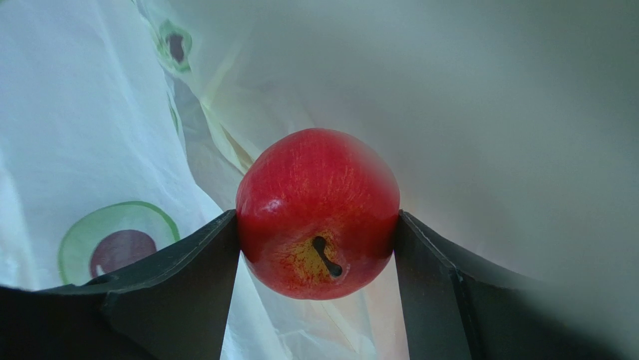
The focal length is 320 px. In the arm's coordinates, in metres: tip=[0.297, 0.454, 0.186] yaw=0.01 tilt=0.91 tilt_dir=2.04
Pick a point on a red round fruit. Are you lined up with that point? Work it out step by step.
Red round fruit: pixel (318, 198)
Going straight down, the gripper lands at: (313, 216)
Offset right in the picture ≈ 0.019 m
Offset up in the picture ≈ 0.014 m
Picture right, in the arm's axes = (cos(yaw), sin(yaw)) = (cos(0.01), sin(0.01)) = (1.000, 0.010)
Picture up, in the arm's axes = (-sin(yaw), cos(yaw)) = (-0.010, 1.000)
Move = offset right · picture right + offset up · picture up = 0.019 · (1.000, 0.010) + 0.014 · (-0.010, 1.000) = (0.019, 0.014) m
New position = tip + move = (0.297, 0.454) + (0.019, 0.014) = (0.316, 0.468) m
Distance to move = √(0.019² + 0.014²) = 0.024 m
Lined up (within 0.02 m)? 0.024 ≥ 0.02, so no
